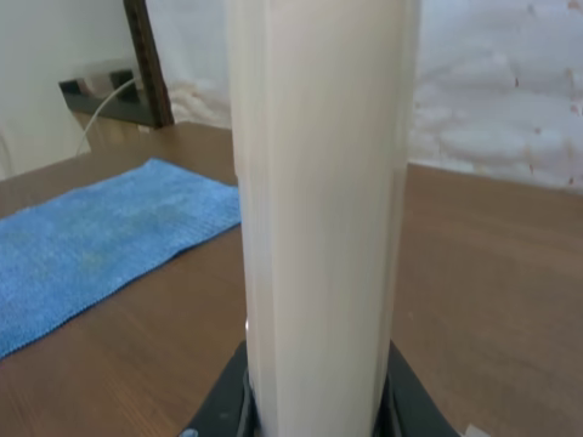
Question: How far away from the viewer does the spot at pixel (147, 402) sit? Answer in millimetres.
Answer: Approximately 264 mm.

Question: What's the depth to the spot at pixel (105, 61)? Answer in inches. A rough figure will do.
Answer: Roughly 61 in from the viewpoint.

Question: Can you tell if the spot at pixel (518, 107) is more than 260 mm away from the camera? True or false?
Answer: true

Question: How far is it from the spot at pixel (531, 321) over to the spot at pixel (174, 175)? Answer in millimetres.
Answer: Estimated: 507 mm.

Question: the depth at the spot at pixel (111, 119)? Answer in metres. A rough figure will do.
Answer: 1.27 m.

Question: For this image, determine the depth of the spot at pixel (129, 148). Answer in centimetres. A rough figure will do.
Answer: 78 cm, roughly.

